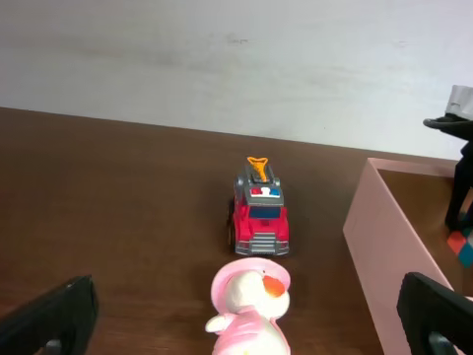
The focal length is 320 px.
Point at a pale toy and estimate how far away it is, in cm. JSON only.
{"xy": [252, 280], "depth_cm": 25.1}
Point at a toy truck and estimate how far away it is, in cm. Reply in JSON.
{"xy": [256, 218], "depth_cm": 31.8}
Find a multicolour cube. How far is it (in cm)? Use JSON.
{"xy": [471, 242], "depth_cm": 33.8}
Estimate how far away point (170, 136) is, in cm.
58.9
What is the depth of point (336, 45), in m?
0.54
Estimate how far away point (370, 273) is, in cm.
31.0
